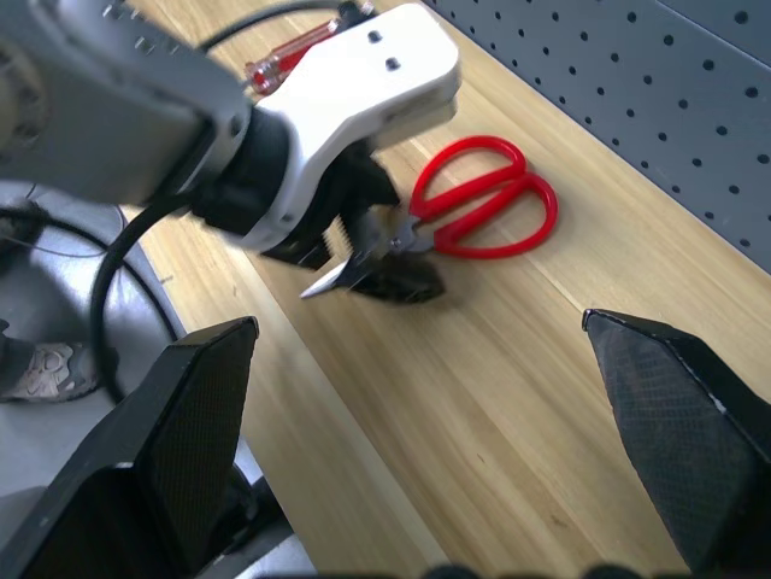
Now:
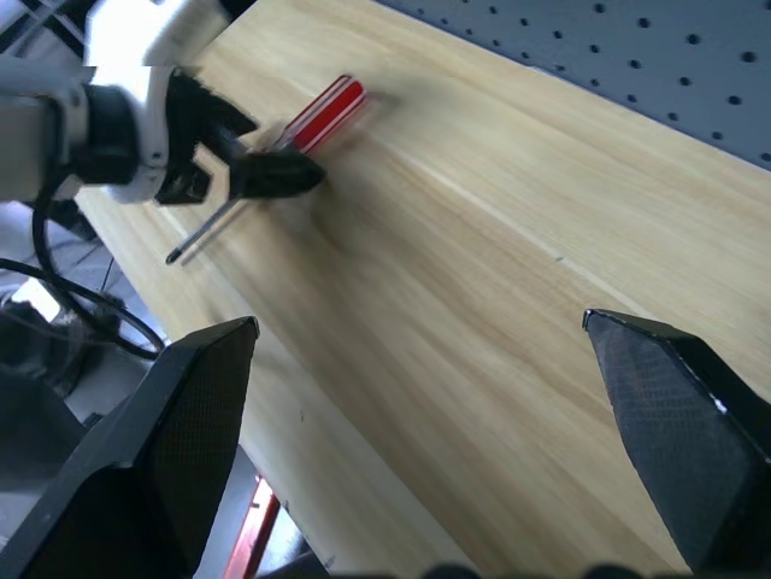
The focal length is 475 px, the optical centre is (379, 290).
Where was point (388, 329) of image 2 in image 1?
hidden
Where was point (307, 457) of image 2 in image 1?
hidden
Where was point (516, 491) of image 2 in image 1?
[394, 381]
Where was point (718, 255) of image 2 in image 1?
[590, 228]
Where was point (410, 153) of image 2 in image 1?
hidden
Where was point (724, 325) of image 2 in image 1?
[582, 279]
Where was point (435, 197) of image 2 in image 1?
hidden
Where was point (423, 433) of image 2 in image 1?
[326, 325]
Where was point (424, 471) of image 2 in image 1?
[321, 355]
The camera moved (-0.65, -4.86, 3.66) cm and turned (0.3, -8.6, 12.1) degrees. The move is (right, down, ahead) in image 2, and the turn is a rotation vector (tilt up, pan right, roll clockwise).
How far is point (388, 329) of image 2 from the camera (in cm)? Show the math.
In image 1: hidden, so can't triangulate
Depth by eye ≈ 26.4 cm
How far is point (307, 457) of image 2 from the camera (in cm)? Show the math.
In image 1: hidden, so can't triangulate
Depth by eye ≈ 25.1 cm
